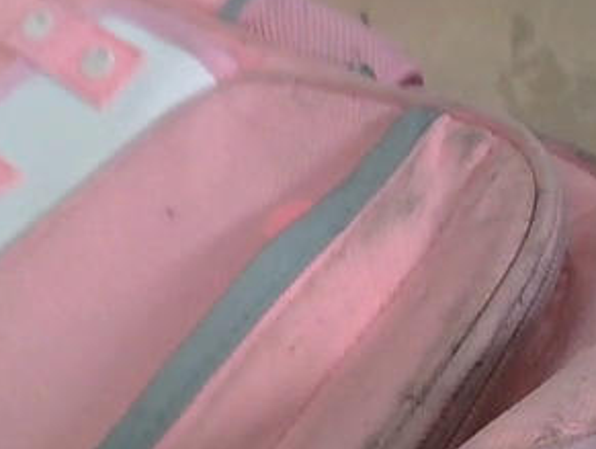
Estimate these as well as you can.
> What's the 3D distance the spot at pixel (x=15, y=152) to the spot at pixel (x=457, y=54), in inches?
Approximately 10.0 inches.
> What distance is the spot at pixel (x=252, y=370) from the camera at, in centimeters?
Its depth is about 18.7 centimeters.
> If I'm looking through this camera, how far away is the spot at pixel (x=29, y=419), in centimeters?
Estimated at 21.0 centimeters.
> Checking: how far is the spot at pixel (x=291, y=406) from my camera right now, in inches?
About 7.1 inches from the camera.
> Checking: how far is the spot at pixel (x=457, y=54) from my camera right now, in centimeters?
I'd estimate 43.7 centimeters.
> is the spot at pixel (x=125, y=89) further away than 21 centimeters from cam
yes
